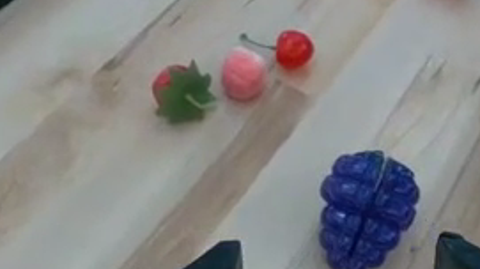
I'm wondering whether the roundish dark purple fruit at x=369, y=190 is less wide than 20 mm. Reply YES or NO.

NO

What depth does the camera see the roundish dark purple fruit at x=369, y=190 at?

280 mm

